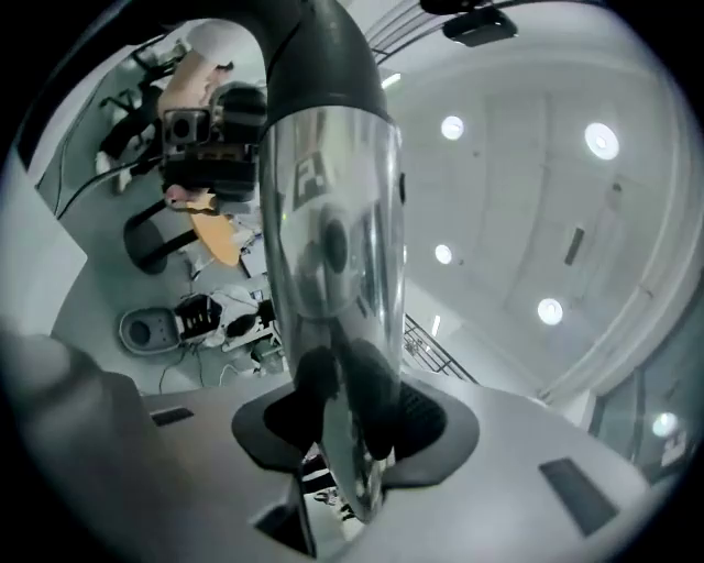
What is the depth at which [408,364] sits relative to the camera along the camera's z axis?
3365mm

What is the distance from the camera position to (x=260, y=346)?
2.862 m

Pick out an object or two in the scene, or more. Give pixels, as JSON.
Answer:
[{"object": "chrome wand", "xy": [329, 254]}]

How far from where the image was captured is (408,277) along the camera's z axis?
6664 mm
